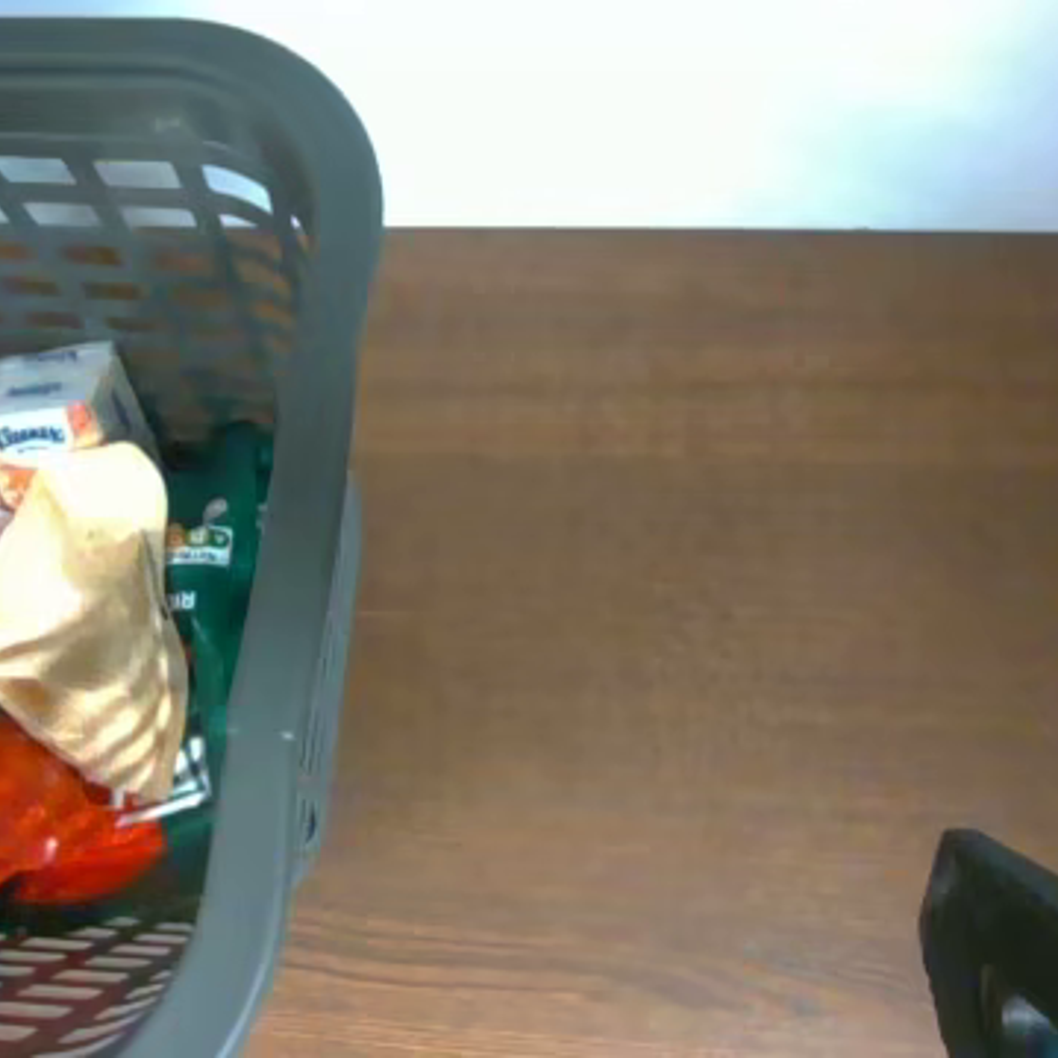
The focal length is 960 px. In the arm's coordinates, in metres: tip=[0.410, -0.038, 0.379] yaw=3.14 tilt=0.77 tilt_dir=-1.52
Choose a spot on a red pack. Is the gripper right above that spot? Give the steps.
Red pack: at (4, 824)
Where the gripper would land: (495, 868)
Error right in the picture ≈ -0.189 m
Error up in the picture ≈ 0.015 m
Picture right, in the arm's axes = (cos(yaw), sin(yaw)) = (cos(3.14), sin(3.14)) = (-1.000, 0.002)
Picture up, in the arm's axes = (-sin(yaw), cos(yaw)) = (-0.002, -1.000)
Move = error right × picture right + error up × picture up = -0.189 × (-1.000, 0.002) + 0.015 × (-0.002, -1.000) = (0.189, -0.015) m
Target = tip + move = (0.410, -0.038) + (0.189, -0.015) = (0.599, -0.053) m
Length of the move = √(0.189² + (-0.015)²) = 0.190 m
Lined up (within 0.02 m)? 0.190 ≥ 0.02, so no
